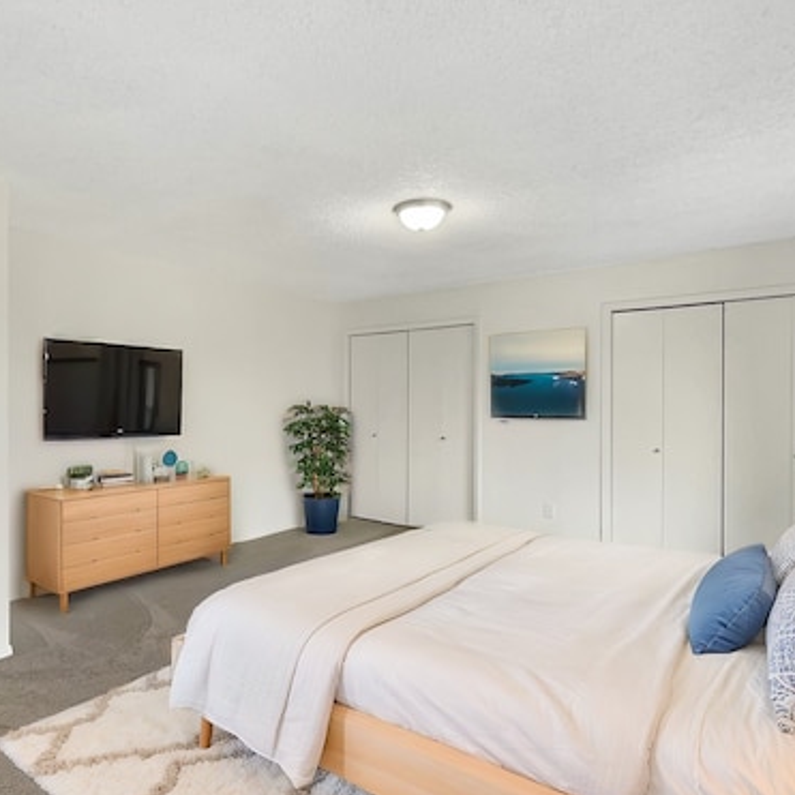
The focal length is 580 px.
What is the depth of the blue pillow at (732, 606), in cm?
171.1
